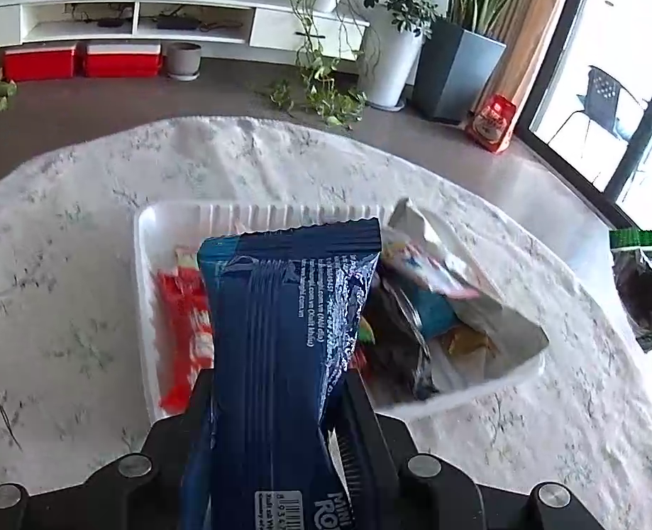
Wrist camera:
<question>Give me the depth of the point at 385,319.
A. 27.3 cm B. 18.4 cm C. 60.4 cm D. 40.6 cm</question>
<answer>A</answer>
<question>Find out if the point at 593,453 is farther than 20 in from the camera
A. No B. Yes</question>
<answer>A</answer>
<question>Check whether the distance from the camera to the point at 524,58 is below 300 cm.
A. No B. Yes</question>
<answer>B</answer>
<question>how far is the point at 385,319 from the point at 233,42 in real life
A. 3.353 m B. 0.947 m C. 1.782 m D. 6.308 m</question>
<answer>C</answer>
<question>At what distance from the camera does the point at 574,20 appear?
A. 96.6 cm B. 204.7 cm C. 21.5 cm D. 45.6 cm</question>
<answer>B</answer>
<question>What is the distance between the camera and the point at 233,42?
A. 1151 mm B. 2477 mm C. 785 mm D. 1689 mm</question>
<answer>D</answer>
